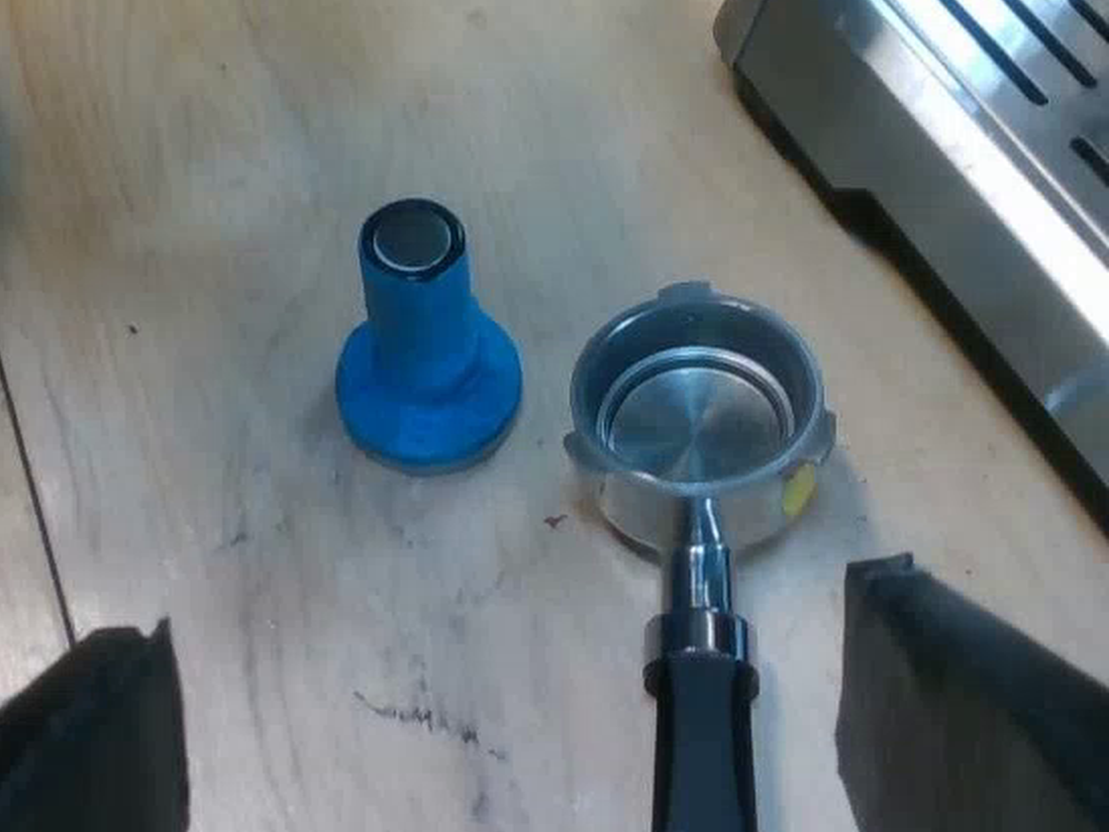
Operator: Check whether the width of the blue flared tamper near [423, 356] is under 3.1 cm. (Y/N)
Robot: N
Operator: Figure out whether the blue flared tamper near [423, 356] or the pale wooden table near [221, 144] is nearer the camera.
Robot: It's the blue flared tamper.
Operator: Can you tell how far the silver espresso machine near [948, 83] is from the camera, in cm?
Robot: Around 32.1 cm.
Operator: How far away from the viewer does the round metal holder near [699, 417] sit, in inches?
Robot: I'd estimate 12.3 in.
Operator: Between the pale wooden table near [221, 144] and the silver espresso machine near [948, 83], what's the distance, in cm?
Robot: It's about 21.5 cm.
